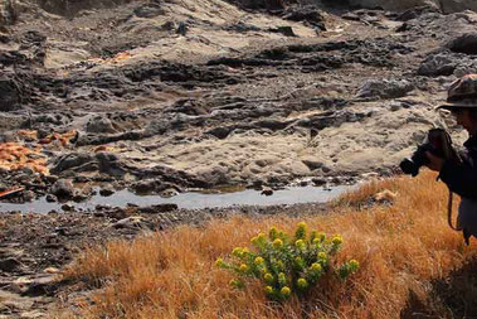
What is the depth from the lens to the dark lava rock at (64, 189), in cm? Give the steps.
Edges: (49, 189), (75, 189)
Actual size across the line of sight ≈ 35.3 cm
Size in pixels = 75 − 49 = 26 px
Focal length ≈ 700 px
Distance = focal length × actual size ÷ size in pixels = 700 × 35.3 ÷ 26 = 950.4 cm
